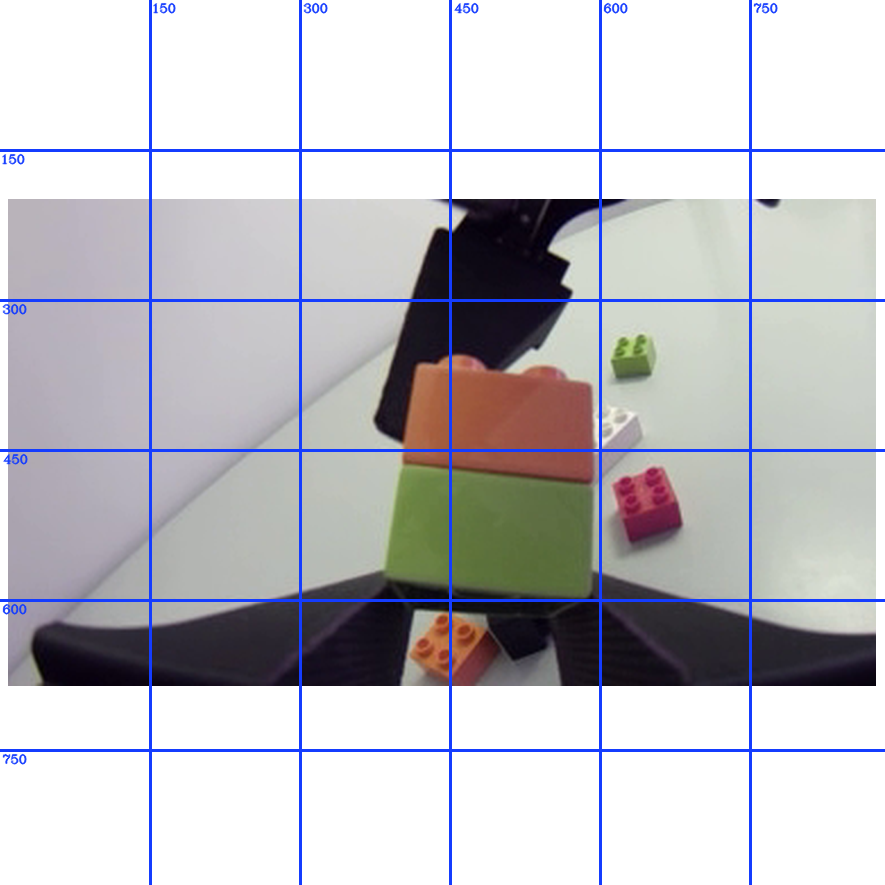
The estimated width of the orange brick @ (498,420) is 0.018m.
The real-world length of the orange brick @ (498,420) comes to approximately 0.032m.
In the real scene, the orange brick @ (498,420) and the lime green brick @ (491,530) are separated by 0.019m, point to point.
